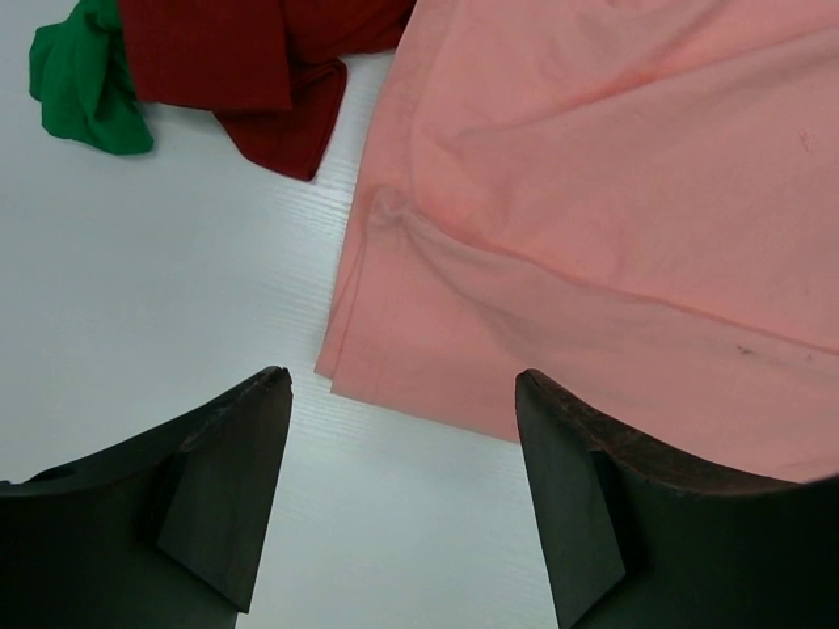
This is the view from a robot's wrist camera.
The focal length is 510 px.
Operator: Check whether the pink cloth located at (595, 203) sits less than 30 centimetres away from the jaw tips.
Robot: yes
